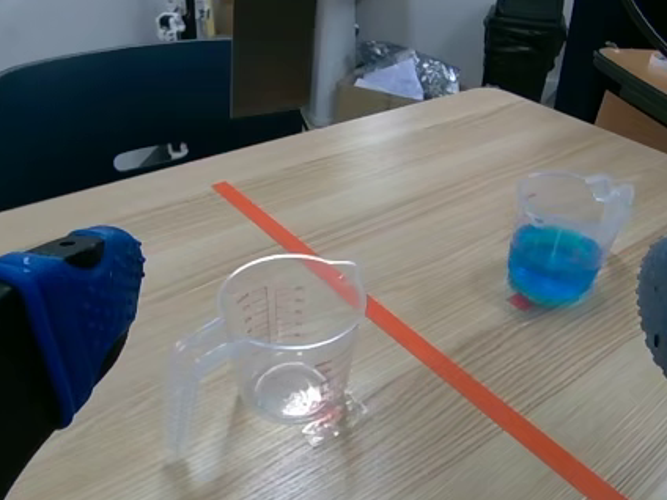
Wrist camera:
In terms of depth, which comes first from the camera: the spot at 110,115 or the spot at 129,458? spot at 129,458
In terms of depth, which comes first from the camera: the spot at 499,22 or the spot at 587,345? spot at 587,345
In terms of depth, which comes first from the camera: the spot at 529,302 or the spot at 225,7? spot at 529,302
What's the range from the camera to the spot at 623,315? [centimeters] No need to be exact. Leave out the unit. 53
Judging from the image, how far is the spot at 225,7 from the spot at 129,458? [centimeters] No need to be exact. Leave out the unit. 257
